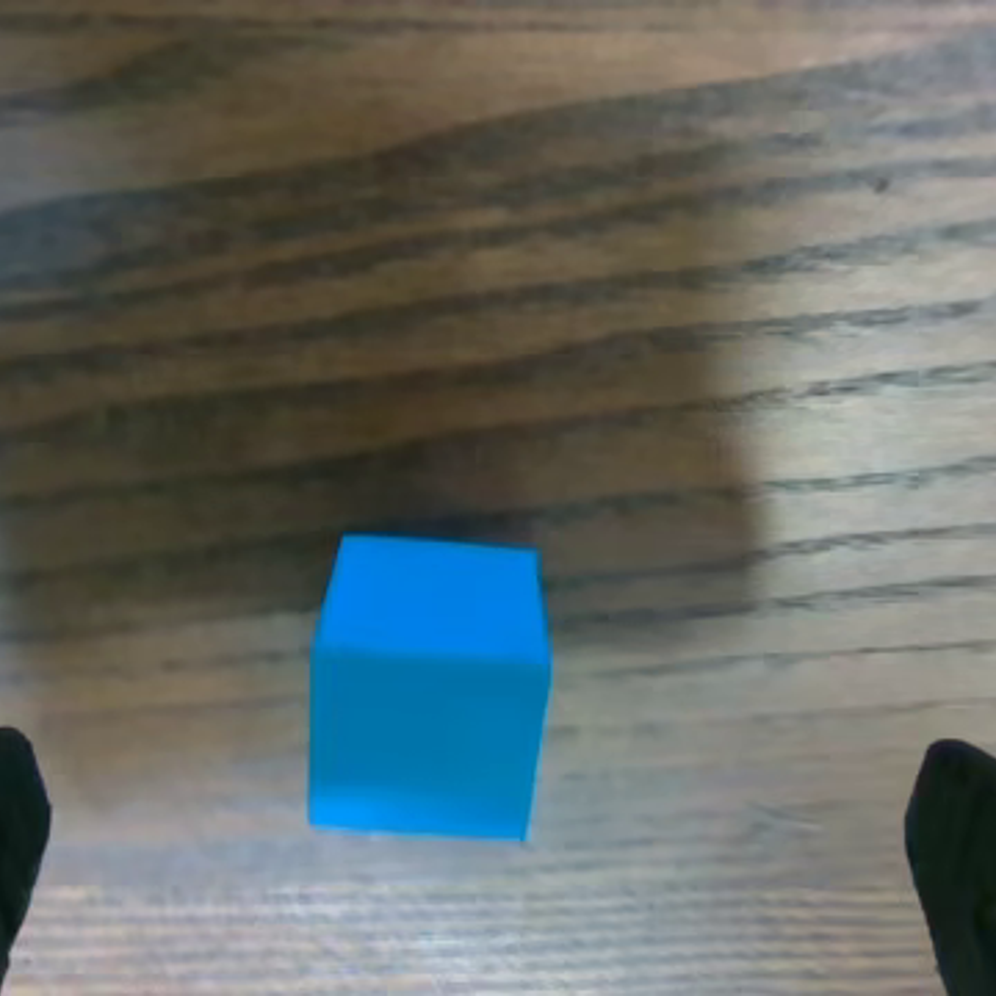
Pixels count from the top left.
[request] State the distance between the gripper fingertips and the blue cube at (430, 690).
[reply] 0.5 in
